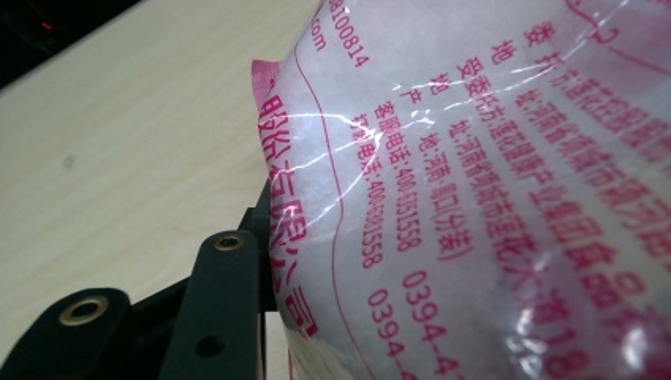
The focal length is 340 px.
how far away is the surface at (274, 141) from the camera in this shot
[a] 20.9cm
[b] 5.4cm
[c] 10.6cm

[c]

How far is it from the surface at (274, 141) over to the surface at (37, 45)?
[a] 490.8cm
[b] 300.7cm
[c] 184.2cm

[c]

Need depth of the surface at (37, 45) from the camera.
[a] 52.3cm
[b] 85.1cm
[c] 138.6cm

[c]

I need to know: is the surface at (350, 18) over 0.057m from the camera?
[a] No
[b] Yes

[b]

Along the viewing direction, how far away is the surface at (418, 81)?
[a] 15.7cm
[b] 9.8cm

[b]

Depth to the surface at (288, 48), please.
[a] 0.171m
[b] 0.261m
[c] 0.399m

[b]

